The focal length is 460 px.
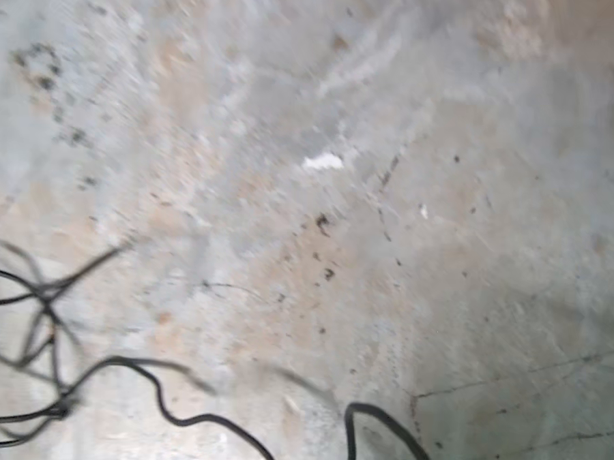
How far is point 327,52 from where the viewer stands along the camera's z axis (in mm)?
142

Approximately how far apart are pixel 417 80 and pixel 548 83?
0.03 meters

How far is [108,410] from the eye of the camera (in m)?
0.14

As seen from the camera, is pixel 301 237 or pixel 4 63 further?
pixel 4 63

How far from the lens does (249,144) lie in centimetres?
14.4

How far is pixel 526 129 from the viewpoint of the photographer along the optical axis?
0.12 metres

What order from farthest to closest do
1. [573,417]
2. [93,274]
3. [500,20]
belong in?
[93,274], [500,20], [573,417]

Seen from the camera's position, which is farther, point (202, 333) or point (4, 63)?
point (4, 63)

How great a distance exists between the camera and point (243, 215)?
0.461 feet

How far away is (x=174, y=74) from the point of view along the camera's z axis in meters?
0.15

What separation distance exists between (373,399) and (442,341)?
2.4cm

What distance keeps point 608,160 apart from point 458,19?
53 millimetres

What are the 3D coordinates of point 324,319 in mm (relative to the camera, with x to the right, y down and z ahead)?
(5, 24, 130)

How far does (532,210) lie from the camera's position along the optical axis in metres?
0.12

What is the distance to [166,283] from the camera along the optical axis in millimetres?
144

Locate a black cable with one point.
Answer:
(230, 426)

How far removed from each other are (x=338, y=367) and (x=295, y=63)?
85 mm

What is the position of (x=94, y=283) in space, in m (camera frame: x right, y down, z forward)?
(-0.070, 0.017, 0.150)
